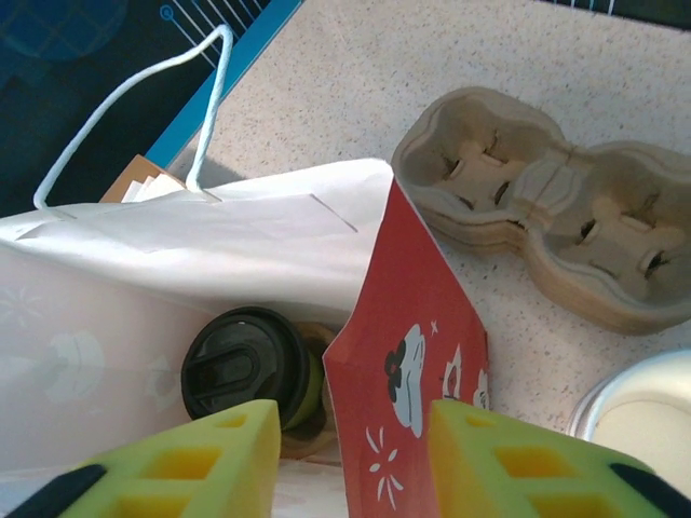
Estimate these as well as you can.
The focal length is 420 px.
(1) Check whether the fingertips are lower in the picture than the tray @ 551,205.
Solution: yes
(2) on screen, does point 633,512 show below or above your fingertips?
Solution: below
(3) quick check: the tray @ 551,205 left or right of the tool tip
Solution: right
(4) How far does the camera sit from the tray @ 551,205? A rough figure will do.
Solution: 264 millimeters
